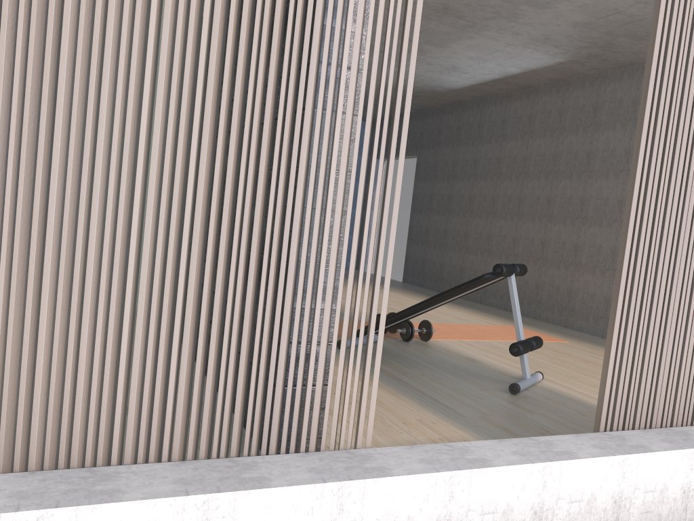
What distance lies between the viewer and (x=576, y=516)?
1.86 metres

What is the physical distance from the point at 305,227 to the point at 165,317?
424 millimetres

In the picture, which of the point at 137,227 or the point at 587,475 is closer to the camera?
the point at 137,227

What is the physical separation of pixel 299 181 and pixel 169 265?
396 mm

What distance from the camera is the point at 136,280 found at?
147cm

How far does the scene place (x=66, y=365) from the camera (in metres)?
1.42

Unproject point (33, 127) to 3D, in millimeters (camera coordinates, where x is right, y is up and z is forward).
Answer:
(-691, 294, 1325)

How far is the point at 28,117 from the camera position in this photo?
130cm

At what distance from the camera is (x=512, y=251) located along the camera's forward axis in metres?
7.43

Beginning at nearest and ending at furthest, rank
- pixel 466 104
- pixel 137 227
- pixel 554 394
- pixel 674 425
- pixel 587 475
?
pixel 137 227 < pixel 587 475 < pixel 674 425 < pixel 554 394 < pixel 466 104

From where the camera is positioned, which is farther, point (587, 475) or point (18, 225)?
point (587, 475)

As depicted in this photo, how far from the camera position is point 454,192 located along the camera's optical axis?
28.4 feet

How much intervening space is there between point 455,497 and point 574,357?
11.9 ft

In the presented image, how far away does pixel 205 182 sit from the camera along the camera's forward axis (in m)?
1.49

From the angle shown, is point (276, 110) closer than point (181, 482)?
No

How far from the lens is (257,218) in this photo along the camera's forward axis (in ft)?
5.06

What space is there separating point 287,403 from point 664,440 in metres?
1.39

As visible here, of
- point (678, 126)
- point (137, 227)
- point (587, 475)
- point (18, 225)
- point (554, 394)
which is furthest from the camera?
point (554, 394)

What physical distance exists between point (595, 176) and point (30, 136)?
6.06 metres

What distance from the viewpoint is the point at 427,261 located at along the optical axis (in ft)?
30.0

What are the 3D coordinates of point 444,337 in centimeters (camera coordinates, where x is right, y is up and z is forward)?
(84, -66, 514)

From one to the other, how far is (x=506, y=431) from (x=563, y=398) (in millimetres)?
901

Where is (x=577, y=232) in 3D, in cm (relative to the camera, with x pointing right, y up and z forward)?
(250, 30, 651)
